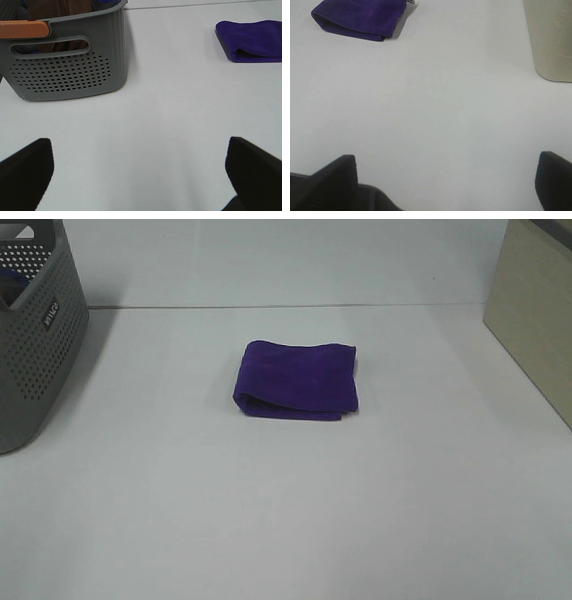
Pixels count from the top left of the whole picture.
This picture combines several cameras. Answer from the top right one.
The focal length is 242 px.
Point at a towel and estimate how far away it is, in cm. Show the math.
Pixel: (360, 17)
Edges: (314, 20), (397, 20)
Apparent size = 397 − 314 = 83 px
Actual size ≈ 17.0 cm
Depth = focal length × actual size / apparent size = 242 × 17.0 / 83 = 49.6 cm
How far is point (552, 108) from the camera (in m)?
0.412
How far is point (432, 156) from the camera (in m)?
0.367
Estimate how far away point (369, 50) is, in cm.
49.0
